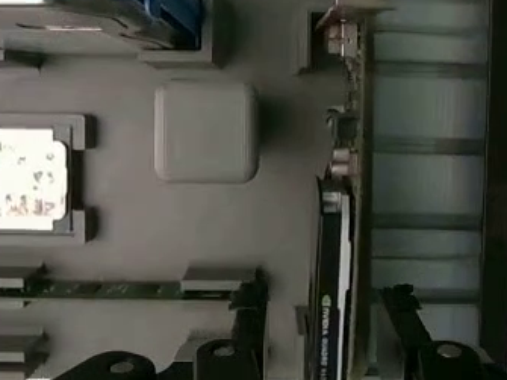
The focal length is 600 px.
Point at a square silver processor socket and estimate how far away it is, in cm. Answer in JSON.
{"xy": [27, 203], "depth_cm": 29.6}
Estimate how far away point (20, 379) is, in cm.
29.0
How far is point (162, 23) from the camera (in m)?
0.22
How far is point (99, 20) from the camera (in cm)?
18.7
